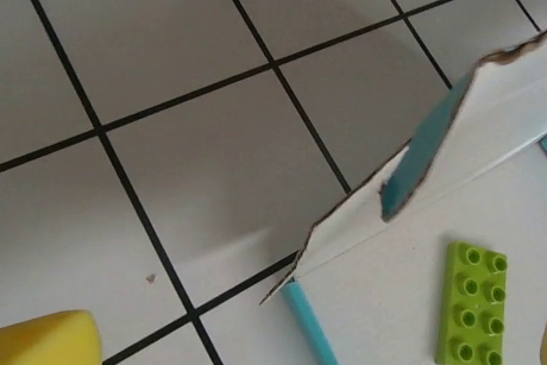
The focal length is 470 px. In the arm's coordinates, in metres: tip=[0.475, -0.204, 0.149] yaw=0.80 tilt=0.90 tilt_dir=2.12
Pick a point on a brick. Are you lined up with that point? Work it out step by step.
Brick: pixel (476, 304)
Where the gripper would land if it went straight down: (231, 350)
Error right in the picture ≈ 0.125 m
Error up in the picture ≈ 0.022 m
Picture right, in the arm's axes = (cos(yaw), sin(yaw)) = (cos(0.80), sin(0.80)) = (0.697, 0.717)
Picture up, in the arm's axes = (-sin(yaw), cos(yaw)) = (-0.717, 0.697)
Move = error right × picture right + error up × picture up = 0.125 × (0.697, 0.717) + 0.022 × (-0.717, 0.697) = (0.071, 0.105) m
Goal = tip + move = (0.475, -0.204) + (0.071, 0.105) = (0.546, -0.099) m
Length of the move = √(0.071² + 0.105²) = 0.127 m
Lined up (within 0.02 m)? 0.127 ≥ 0.02, so no
